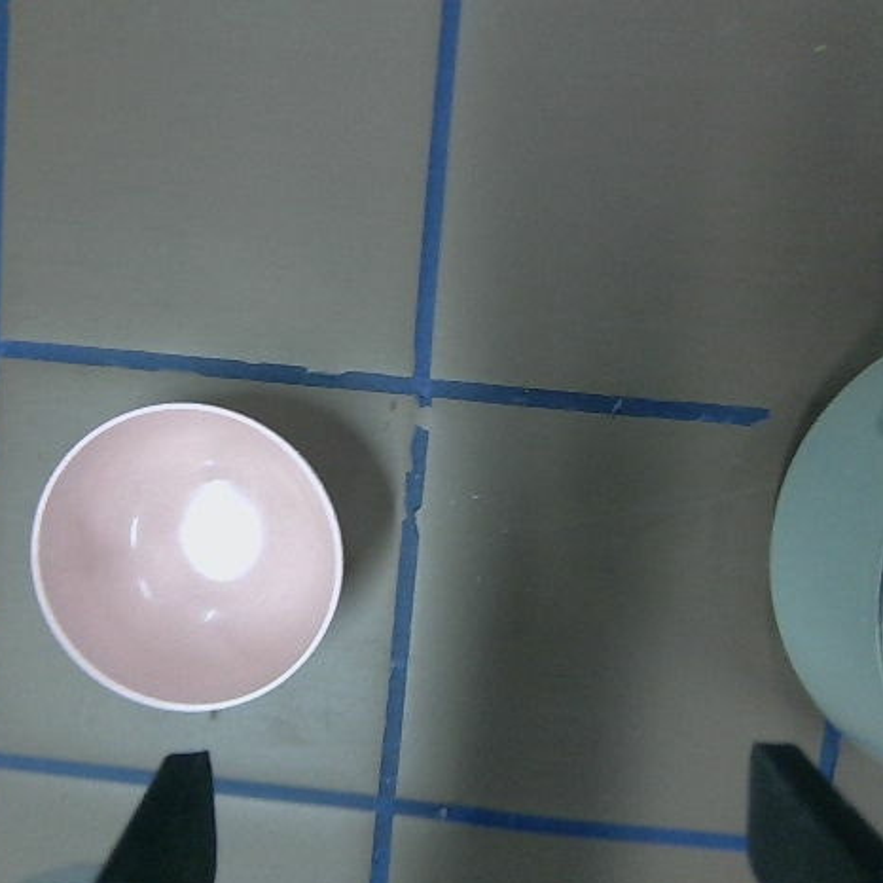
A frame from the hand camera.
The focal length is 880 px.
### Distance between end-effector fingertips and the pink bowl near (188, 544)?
Around 341 mm.

